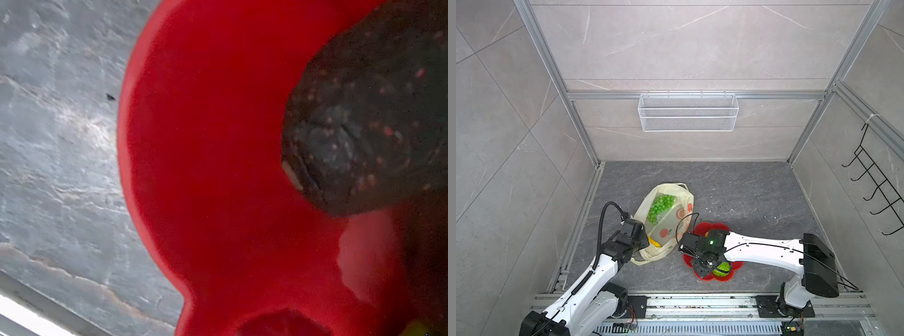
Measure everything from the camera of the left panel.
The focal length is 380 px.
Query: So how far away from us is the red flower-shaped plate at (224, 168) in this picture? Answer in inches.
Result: 4.9
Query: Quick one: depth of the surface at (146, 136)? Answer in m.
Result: 0.107
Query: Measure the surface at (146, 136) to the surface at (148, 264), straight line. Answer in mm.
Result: 77
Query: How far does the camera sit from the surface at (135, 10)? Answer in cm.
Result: 14.8
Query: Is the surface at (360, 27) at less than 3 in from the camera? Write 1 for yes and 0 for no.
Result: 0
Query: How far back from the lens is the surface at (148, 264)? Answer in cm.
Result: 16.8
